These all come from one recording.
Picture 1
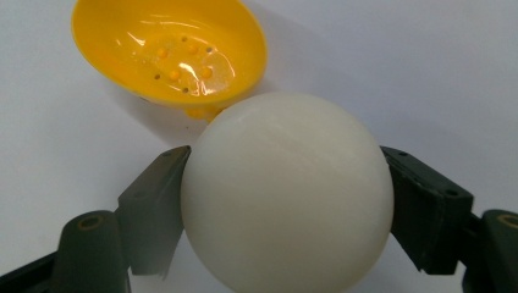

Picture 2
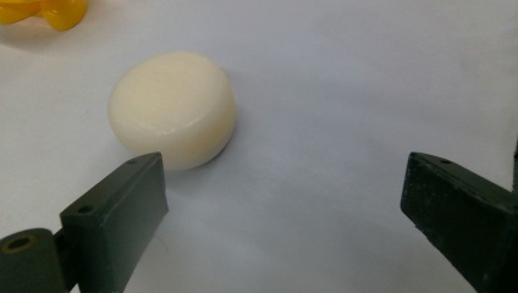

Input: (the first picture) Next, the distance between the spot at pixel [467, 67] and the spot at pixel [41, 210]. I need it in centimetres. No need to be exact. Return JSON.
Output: {"value_cm": 31}
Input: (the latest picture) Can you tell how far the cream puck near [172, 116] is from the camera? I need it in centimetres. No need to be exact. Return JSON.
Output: {"value_cm": 13}
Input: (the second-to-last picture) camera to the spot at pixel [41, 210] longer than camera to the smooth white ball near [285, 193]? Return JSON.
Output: {"value": true}
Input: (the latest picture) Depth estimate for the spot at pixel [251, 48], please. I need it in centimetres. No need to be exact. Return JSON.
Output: {"value_cm": 20}
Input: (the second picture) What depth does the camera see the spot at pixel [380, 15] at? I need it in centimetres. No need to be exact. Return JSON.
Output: {"value_cm": 20}
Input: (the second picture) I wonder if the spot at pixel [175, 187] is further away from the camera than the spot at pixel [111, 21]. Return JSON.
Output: {"value": false}
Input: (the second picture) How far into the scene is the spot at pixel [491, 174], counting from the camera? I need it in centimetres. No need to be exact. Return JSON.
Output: {"value_cm": 14}
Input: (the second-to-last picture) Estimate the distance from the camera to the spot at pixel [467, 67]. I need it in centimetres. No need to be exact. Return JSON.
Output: {"value_cm": 17}
